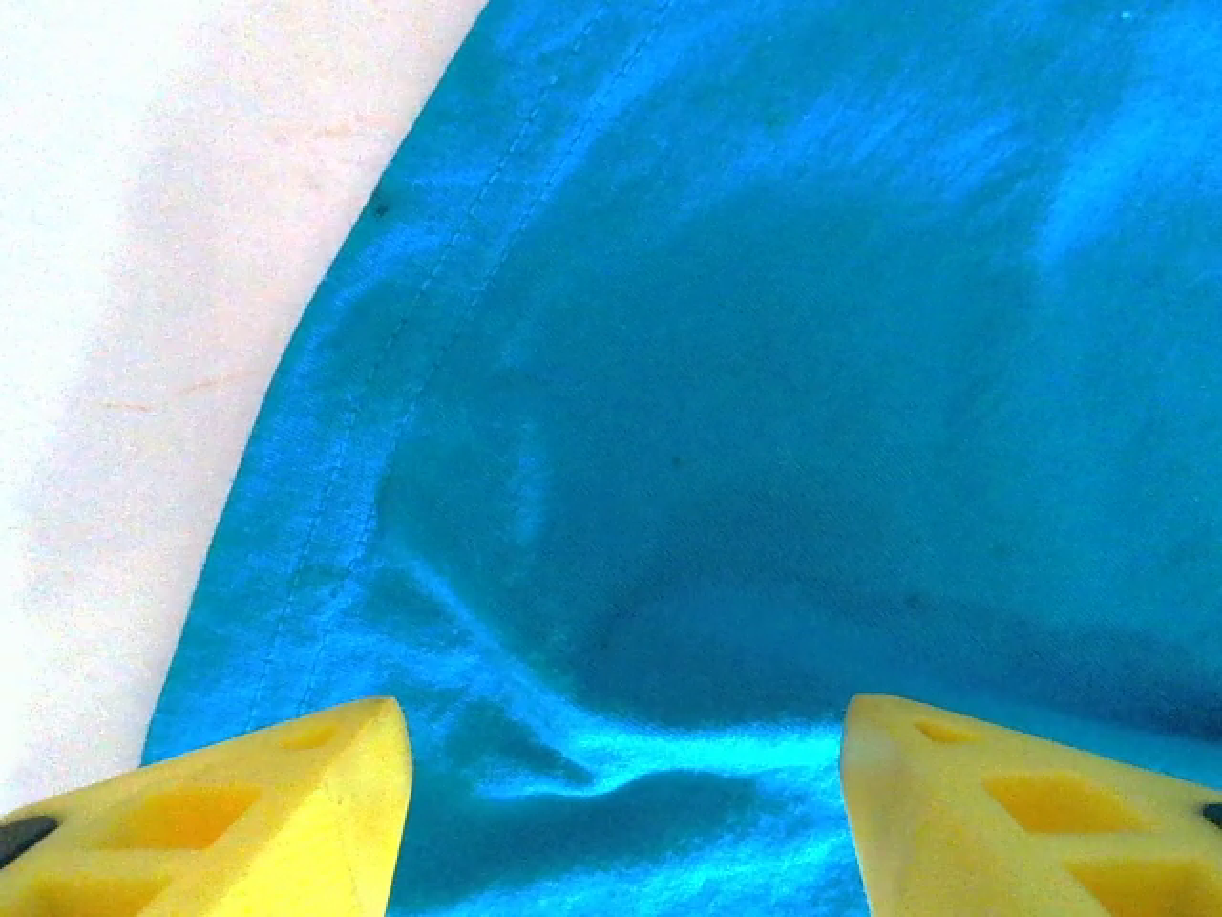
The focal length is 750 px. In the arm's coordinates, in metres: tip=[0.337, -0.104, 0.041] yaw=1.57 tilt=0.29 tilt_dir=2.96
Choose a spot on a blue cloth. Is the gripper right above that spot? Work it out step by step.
Blue cloth: at (753, 367)
Where the gripper would land: (618, 680)
Offset right in the picture ≈ 0.021 m
Offset up in the picture ≈ 0.044 m
Picture right, in the arm's axes = (cos(yaw), sin(yaw)) = (cos(1.57), sin(1.57)) = (0.001, 1.000)
Picture up, in the arm's axes = (-sin(yaw), cos(yaw)) = (-1.000, 0.001)
Move = offset right · picture right + offset up · picture up = 0.021 · (0.001, 1.000) + 0.044 · (-1.000, 0.001) = (-0.044, 0.021) m
Target = tip + move = (0.337, -0.104) + (-0.044, 0.021) = (0.293, -0.083) m
Length of the move = √((-0.044)² + 0.021²) = 0.049 m
Lined up (within 0.02 m)? 0.049 ≥ 0.02, so no
